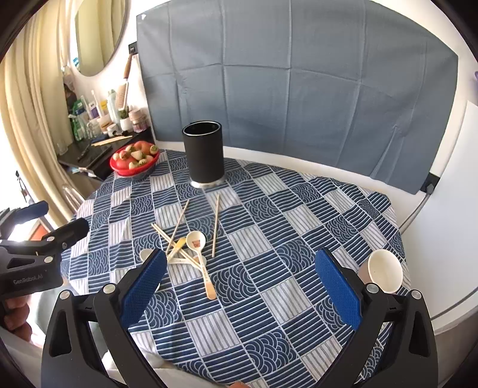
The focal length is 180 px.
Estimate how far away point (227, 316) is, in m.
0.273
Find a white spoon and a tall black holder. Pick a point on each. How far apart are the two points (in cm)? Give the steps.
White spoon: at (194, 239), depth ≈ 38.4 cm
Tall black holder: at (203, 136), depth ≈ 41.7 cm
Offset in the image plane ≈ 23.5 cm
Depth offset = 41.7 - 38.4 = 3.3 cm
Straight-line distance = √(offset in the image plane² + depth offset²) = √(23.5² + 3.3²) = 23.7 cm
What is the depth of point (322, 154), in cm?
55.6
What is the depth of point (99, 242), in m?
0.368
